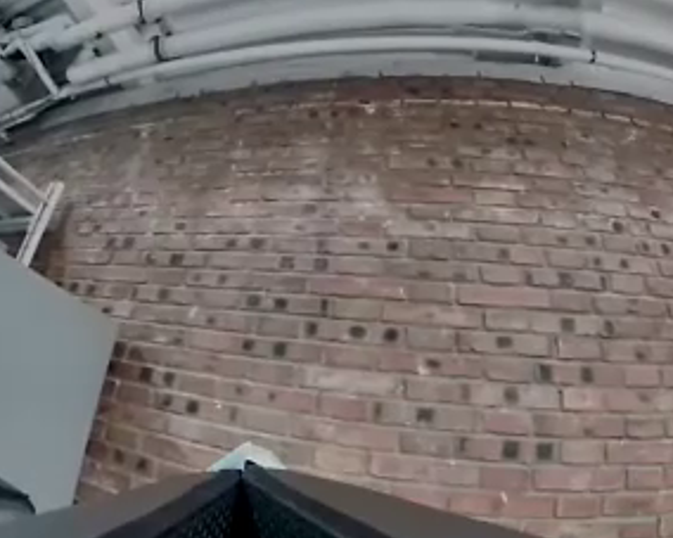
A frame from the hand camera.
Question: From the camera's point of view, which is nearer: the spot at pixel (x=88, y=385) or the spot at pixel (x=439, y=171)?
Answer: The spot at pixel (x=88, y=385)

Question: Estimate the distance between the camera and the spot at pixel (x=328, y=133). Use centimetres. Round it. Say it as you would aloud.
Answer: One hundred fifteen centimetres

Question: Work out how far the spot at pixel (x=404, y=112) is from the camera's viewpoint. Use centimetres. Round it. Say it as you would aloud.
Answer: One hundred seventeen centimetres

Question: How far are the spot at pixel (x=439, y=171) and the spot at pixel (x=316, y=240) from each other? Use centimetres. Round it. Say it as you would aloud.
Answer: Forty-two centimetres

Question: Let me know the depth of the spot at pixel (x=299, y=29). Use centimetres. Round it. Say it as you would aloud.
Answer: One hundred six centimetres

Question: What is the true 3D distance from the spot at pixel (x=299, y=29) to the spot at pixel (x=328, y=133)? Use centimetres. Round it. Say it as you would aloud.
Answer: Thirty-six centimetres

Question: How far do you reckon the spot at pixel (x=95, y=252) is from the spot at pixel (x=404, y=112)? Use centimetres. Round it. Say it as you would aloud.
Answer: One hundred thirteen centimetres

